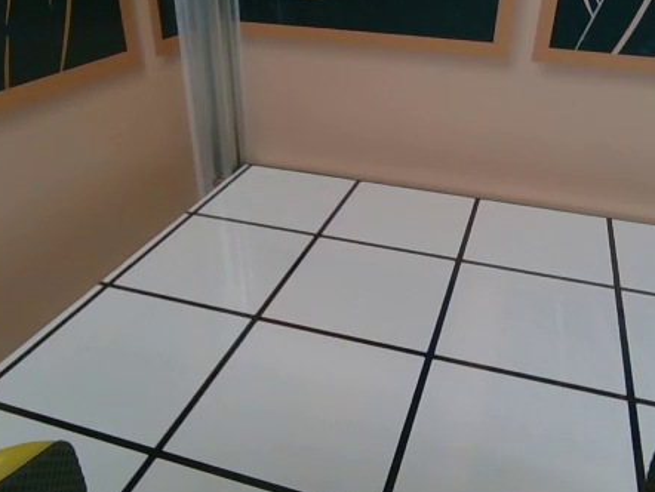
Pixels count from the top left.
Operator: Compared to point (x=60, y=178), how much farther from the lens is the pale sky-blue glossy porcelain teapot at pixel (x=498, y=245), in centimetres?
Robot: can't see any pale sky-blue glossy porcelain teapot
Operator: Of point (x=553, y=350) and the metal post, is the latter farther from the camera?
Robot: yes
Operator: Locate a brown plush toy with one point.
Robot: not in the image
